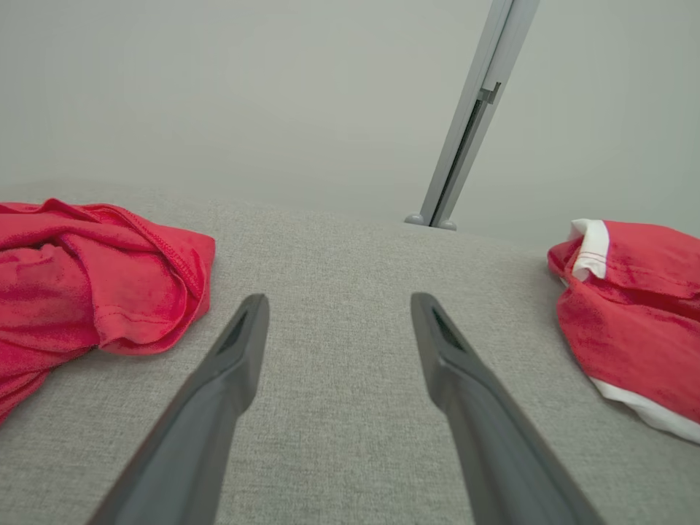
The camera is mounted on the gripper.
Is the spot at pixel (679,257) in front of the spot at pixel (486,383), as seen from the camera?
Answer: nope
distance from camera to the spot at pixel (517,84)?
Answer: 614 mm
Can you estimate how far the spot at pixel (679,257) is from the spot at pixel (326,473)?
Answer: 295 mm
depth of the spot at pixel (447,60)
Answer: 592 mm
From this vantage point, how far off is the spot at pixel (56,363)?
Answer: 160 mm
Ranking the spot at pixel (281,34) and the spot at pixel (326,473) by distance from the camera, which comes out farther?
Answer: the spot at pixel (281,34)
what is distance between the spot at pixel (517,84) and the spot at pixel (281,34)
Answer: 398 mm
Tell me the distance between the spot at pixel (447,60) and the spot at pixel (56,363).
Answer: 644 mm
